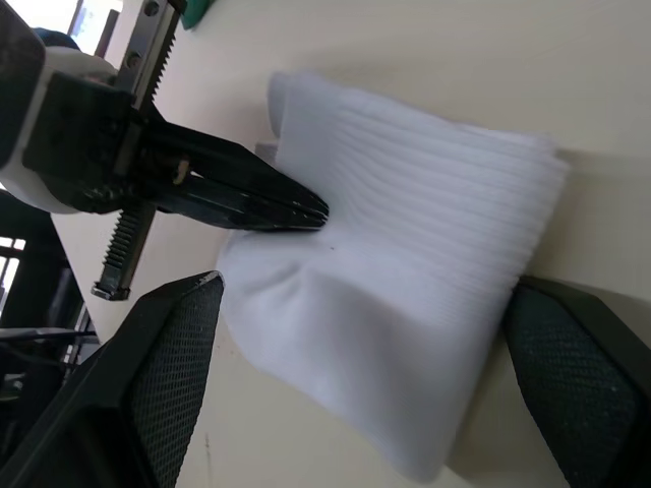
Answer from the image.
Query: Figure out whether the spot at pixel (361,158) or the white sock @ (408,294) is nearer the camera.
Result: Should be the white sock @ (408,294).
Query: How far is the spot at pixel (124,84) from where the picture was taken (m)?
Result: That's 0.152 m.
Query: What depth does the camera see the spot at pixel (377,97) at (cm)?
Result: Approximately 12.2 cm.
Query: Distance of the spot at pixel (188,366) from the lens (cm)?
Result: The depth is 7.7 cm.
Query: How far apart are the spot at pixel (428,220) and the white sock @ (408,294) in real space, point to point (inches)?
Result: Best guess: 0.8 in.
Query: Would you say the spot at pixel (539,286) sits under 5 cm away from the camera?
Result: no
